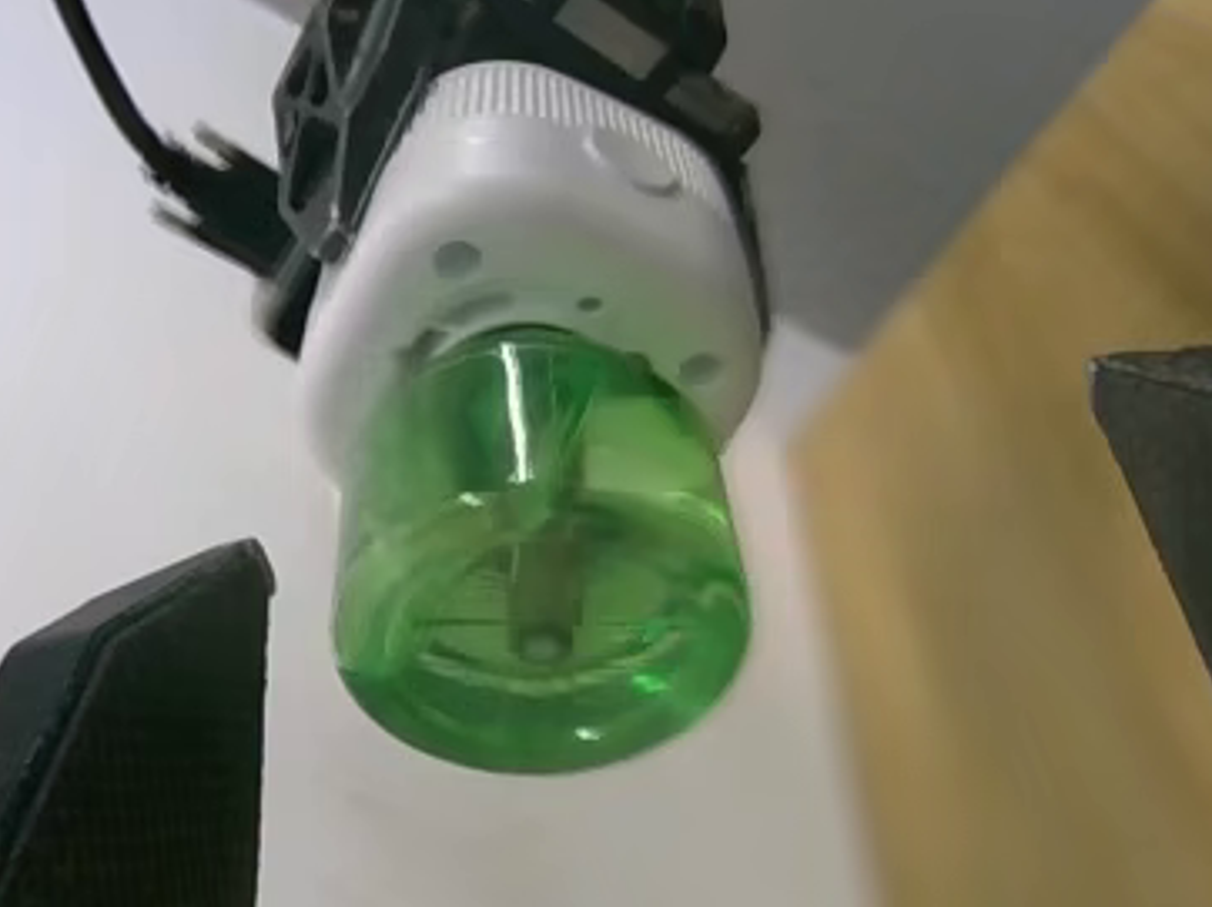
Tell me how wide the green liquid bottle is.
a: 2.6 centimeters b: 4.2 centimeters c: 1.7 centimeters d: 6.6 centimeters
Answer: b: 4.2 centimeters
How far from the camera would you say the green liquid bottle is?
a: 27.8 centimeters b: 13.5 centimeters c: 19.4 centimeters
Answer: b: 13.5 centimeters
